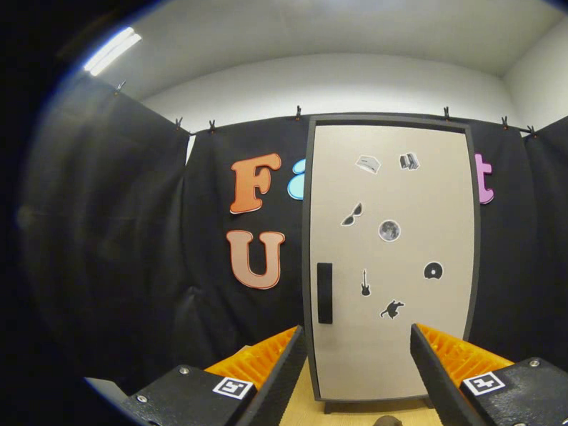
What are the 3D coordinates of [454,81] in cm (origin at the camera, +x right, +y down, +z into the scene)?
(119.8, -128.2, 121.0)

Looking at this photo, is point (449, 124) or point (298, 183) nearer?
point (449, 124)

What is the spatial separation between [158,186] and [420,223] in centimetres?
115.0

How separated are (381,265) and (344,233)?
101 mm

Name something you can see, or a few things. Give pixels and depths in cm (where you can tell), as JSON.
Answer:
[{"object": "dark vertical handle", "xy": [324, 292], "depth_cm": 41.2}, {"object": "black cloth wall", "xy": [127, 251]}]

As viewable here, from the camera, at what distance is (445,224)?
37.5 centimetres

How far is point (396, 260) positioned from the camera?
0.397 metres

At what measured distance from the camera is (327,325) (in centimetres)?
42.4

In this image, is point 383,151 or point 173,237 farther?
point 173,237

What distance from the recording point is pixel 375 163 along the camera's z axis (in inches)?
17.16

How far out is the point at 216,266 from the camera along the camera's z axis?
1088mm

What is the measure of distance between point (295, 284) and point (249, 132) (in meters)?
0.893

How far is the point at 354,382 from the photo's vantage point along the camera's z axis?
0.396 metres

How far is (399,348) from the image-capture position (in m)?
0.375

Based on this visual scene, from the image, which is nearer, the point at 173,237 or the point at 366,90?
the point at 173,237

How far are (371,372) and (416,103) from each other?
1727 mm

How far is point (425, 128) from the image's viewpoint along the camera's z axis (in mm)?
416

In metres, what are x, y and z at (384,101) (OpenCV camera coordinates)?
(0.616, -0.899, 1.335)
